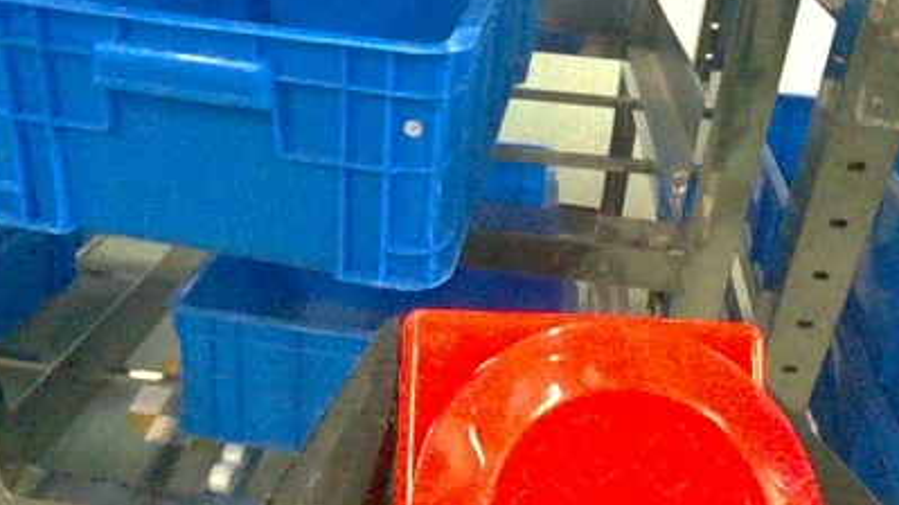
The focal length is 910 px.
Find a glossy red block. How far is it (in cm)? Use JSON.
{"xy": [609, 499], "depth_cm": 6.3}
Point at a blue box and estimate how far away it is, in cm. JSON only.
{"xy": [266, 75], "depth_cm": 50.2}
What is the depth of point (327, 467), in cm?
7.2
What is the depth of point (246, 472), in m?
1.027
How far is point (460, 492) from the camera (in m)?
0.064
